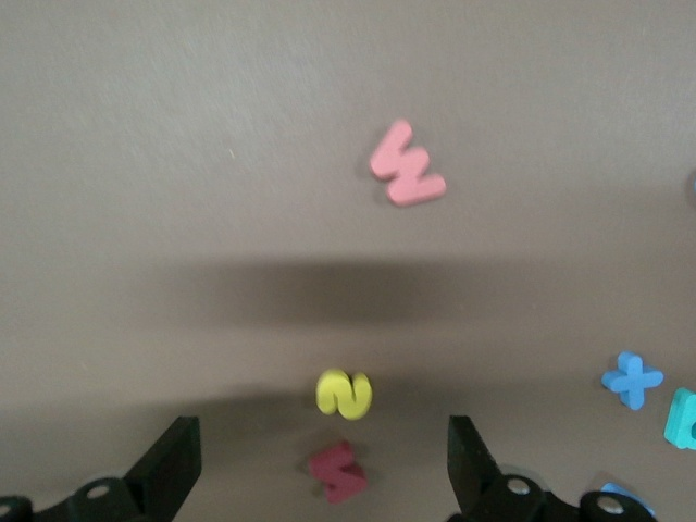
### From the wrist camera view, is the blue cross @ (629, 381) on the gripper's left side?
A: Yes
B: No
B

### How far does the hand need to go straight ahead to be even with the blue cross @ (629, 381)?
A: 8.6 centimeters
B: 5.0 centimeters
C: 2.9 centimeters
B

